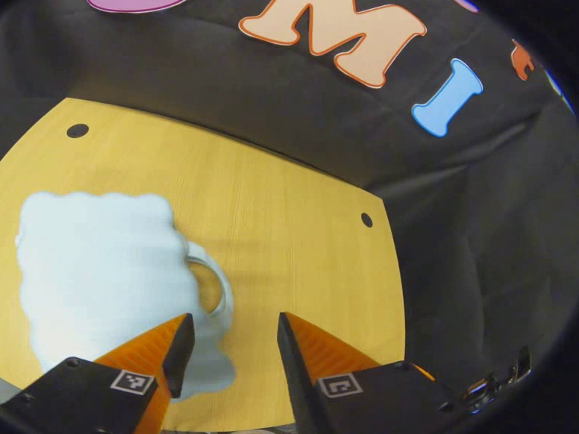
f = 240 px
1. If you measured from the camera, how much farther would point 436,244 be than point 253,194? In centimeters, please.
20.1 centimetres
2. If you measured from the camera, how much farther would point 321,245 be than point 283,269? In centimeters, please.
9.2 centimetres
3. If you measured from the camera, how much farther would point 421,136 be than point 260,276? In centimeters, please.
13.5 centimetres
4. distance from camera to point 292,348? In centimeters, please.
10.0 centimetres
5. How far does point 283,269 sit from point 421,136? In centimeters, please.
55.2 centimetres
